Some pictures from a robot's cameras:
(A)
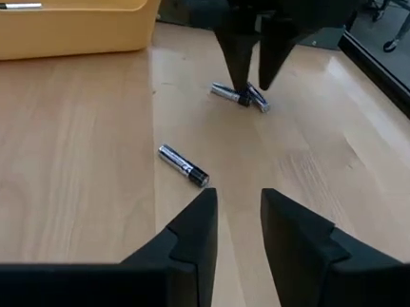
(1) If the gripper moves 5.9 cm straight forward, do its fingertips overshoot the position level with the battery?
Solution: no
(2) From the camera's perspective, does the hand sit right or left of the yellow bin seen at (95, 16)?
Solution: right
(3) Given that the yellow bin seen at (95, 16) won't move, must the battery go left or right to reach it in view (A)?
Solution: left
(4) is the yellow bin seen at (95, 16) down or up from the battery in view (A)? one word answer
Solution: up
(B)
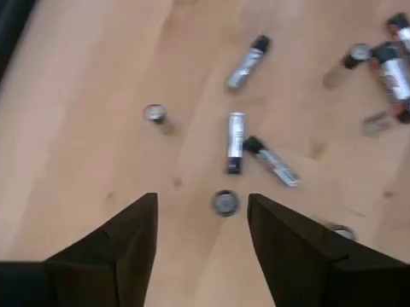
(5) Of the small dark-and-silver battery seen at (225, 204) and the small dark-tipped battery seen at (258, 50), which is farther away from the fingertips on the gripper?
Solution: the small dark-tipped battery
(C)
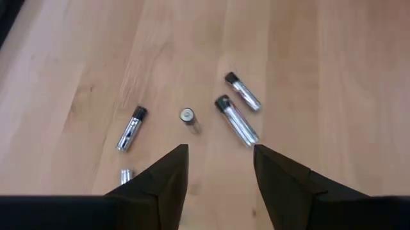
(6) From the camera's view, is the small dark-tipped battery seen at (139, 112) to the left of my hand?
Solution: yes
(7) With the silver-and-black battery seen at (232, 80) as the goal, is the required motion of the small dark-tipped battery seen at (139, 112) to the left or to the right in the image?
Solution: right
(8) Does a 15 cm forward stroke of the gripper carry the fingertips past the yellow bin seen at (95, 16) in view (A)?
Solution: no
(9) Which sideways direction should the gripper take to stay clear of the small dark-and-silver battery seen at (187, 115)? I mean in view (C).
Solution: right
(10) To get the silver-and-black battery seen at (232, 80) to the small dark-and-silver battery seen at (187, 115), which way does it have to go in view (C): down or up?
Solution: down
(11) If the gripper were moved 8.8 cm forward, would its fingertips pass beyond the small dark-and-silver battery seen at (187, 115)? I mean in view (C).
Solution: yes
